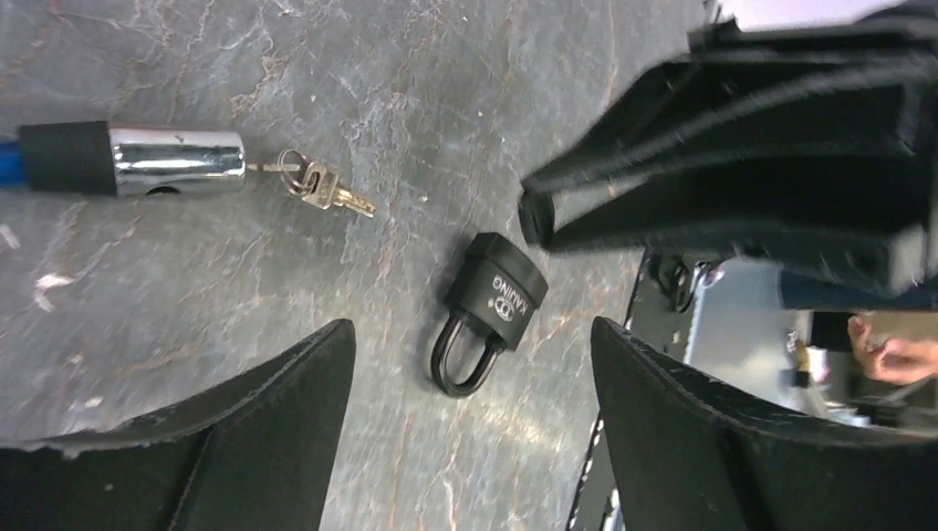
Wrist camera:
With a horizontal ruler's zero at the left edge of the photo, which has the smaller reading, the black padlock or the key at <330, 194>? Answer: The key.
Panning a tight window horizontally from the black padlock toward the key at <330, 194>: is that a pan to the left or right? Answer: Left.
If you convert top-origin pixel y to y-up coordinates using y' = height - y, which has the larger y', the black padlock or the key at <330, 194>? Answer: The key.
